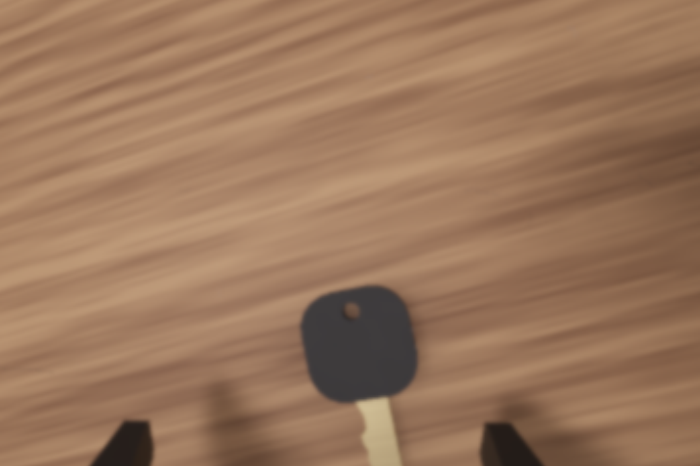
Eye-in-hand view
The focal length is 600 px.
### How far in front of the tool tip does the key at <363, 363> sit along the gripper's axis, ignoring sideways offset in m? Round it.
0.02 meters

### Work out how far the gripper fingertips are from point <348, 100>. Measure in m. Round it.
0.08 meters

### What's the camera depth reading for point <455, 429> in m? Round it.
0.14 meters

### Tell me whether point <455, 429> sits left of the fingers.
no

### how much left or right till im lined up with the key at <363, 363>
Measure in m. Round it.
right: 0.01 meters

